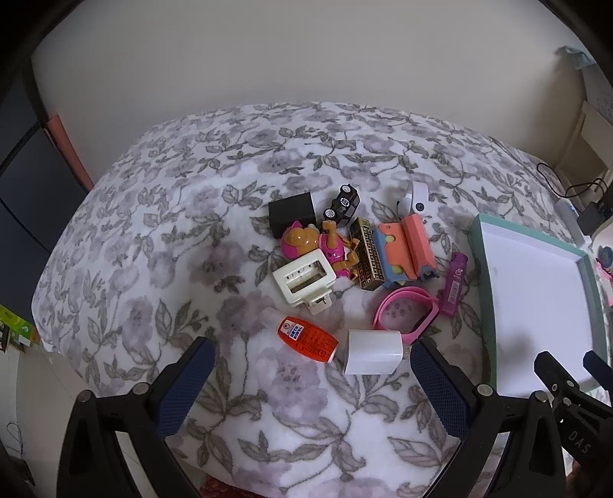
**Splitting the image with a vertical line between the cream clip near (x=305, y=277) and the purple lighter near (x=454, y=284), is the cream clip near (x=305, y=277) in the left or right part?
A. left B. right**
A

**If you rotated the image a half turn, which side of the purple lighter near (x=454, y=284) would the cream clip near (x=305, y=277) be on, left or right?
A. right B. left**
A

